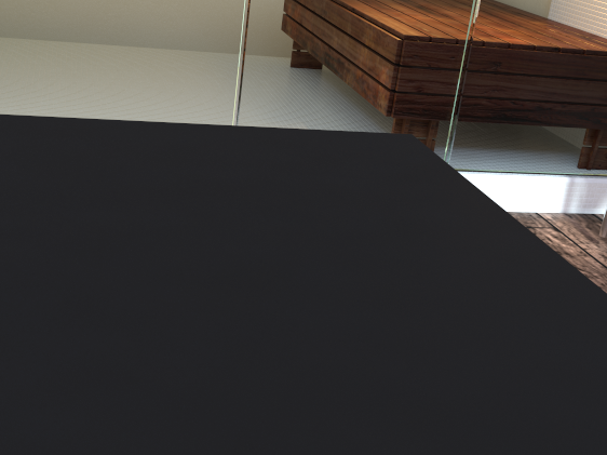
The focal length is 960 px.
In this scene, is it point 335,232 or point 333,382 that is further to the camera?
point 335,232

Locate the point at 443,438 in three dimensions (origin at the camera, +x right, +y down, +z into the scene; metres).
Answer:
(0.05, 0.07, 0.31)

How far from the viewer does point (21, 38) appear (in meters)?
2.61

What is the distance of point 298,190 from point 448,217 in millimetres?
86

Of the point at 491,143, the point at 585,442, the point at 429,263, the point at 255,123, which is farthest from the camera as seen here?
the point at 491,143

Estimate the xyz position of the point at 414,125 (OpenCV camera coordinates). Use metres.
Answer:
(0.34, -0.32, 2.96)

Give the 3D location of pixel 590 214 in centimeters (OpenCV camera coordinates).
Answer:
(97, -4, 319)

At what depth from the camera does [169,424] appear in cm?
30

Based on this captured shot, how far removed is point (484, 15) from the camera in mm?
2860

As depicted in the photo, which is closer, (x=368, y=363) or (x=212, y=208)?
(x=368, y=363)

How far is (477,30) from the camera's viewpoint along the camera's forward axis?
287 centimetres

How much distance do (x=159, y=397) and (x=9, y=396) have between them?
0.05 metres

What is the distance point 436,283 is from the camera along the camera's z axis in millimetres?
432

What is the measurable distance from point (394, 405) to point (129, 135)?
13.5 inches

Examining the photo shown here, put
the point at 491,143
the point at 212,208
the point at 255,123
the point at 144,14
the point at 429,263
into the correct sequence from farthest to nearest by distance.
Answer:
the point at 491,143
the point at 255,123
the point at 144,14
the point at 212,208
the point at 429,263

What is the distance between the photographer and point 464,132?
3.00 metres

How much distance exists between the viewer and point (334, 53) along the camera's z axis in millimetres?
2807

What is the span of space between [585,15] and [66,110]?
159cm

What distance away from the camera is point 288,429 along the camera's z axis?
0.31m

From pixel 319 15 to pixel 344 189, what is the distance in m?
2.28

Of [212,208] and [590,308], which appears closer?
[590,308]

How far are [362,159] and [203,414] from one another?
1.09 feet

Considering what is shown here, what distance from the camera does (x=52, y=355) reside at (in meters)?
0.34
